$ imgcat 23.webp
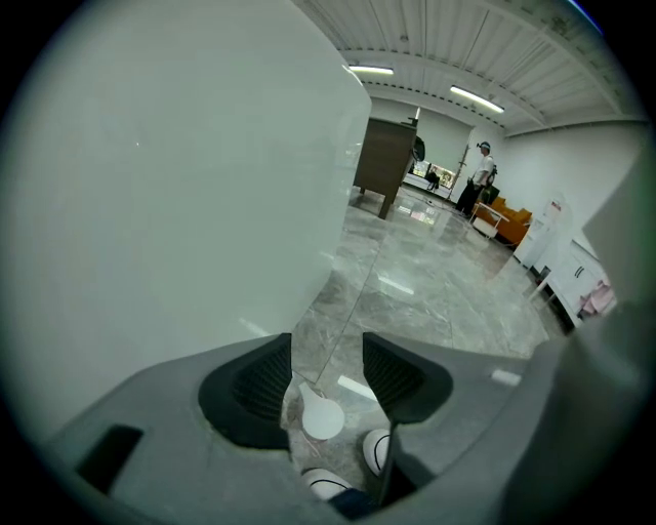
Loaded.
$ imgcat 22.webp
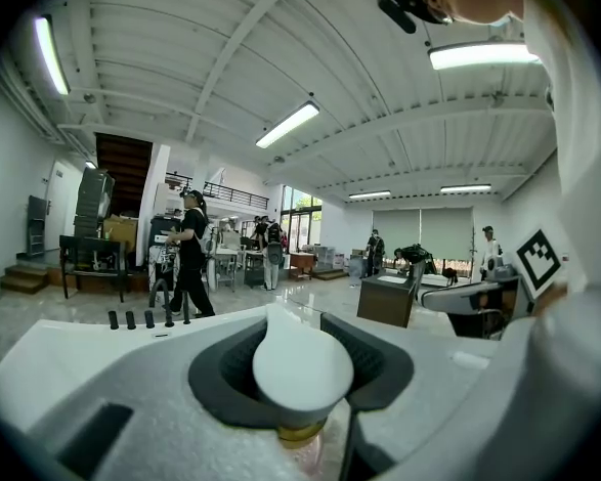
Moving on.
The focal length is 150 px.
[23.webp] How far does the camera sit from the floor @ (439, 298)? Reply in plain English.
0.633 m from the camera.
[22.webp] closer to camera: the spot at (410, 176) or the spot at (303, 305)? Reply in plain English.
It's the spot at (303, 305).
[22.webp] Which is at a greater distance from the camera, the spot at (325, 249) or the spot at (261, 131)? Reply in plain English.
The spot at (325, 249) is the farther one.
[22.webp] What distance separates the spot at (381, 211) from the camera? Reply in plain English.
Close to 5.016 m.
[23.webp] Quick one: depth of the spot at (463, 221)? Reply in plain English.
Its depth is about 2.327 m.
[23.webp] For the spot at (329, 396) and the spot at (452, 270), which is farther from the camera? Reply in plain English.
The spot at (452, 270) is the more distant one.
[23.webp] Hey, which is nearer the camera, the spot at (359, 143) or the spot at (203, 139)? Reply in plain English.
It looks like the spot at (203, 139) is nearer.
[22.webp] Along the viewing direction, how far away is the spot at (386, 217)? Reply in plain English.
I'd say 4.900 m.
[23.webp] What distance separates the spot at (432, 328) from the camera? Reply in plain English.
I'd estimate 0.497 m.
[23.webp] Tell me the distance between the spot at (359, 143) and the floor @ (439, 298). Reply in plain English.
approx 0.726 m
